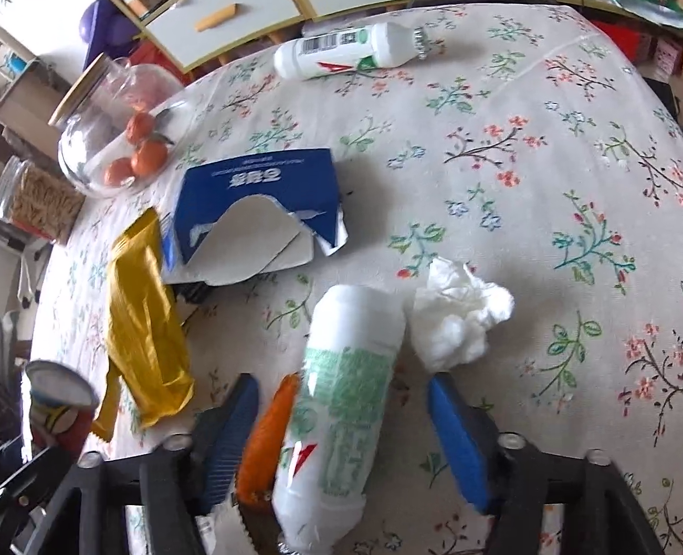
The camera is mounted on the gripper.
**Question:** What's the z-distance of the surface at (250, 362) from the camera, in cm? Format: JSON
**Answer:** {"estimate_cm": 16.4}

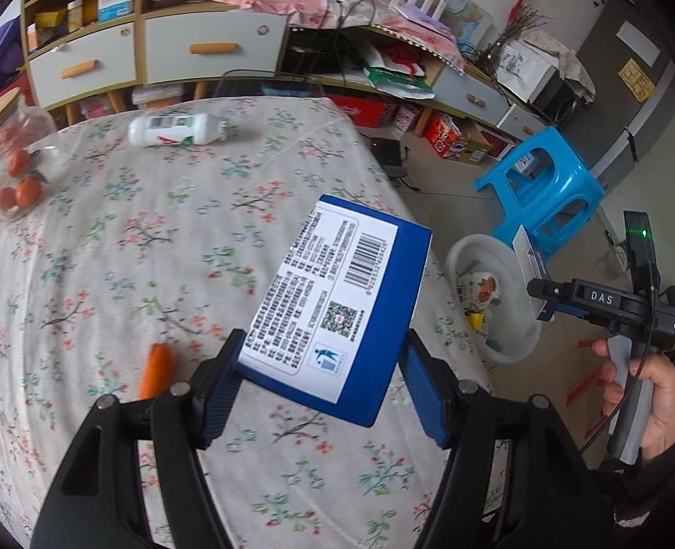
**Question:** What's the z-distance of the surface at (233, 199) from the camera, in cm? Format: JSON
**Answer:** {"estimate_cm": 24.0}

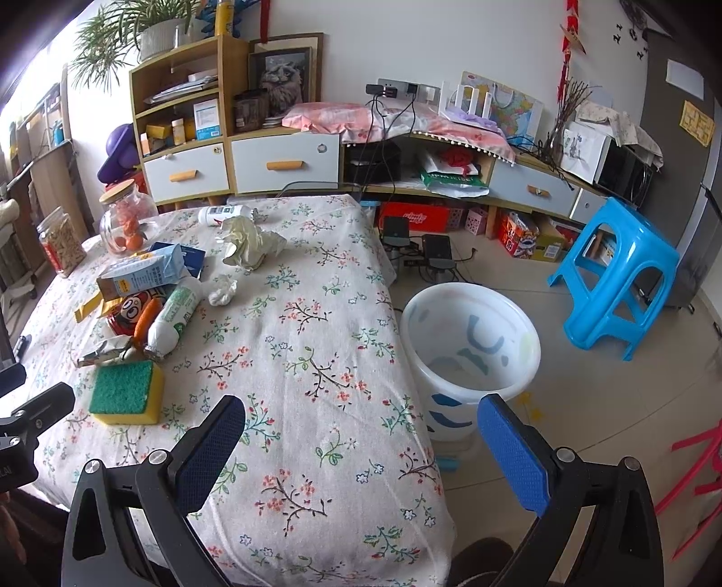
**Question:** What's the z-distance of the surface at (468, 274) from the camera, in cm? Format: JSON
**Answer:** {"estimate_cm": 92.7}

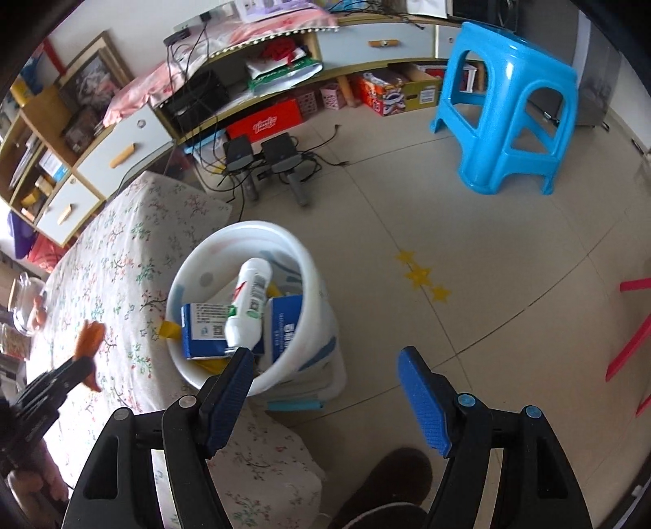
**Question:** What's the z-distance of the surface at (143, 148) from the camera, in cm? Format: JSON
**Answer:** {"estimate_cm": 57.5}

